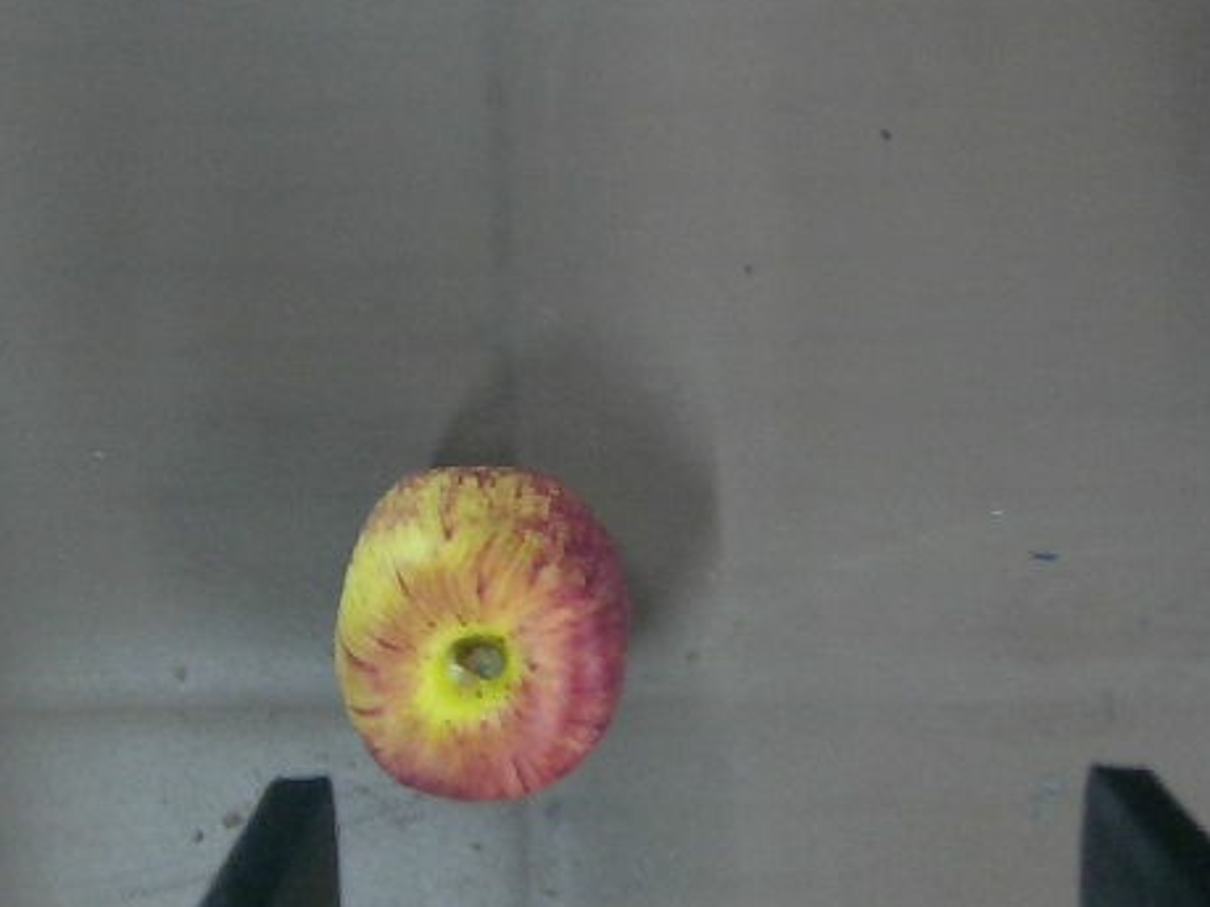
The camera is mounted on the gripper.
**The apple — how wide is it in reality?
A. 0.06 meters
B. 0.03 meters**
A. 0.06 meters

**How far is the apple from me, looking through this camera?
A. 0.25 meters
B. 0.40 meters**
A. 0.25 meters

